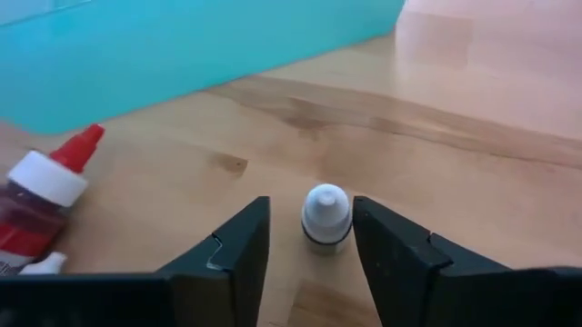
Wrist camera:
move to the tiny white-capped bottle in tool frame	right 0.1 in; down 0.0 in; back 0.1 in
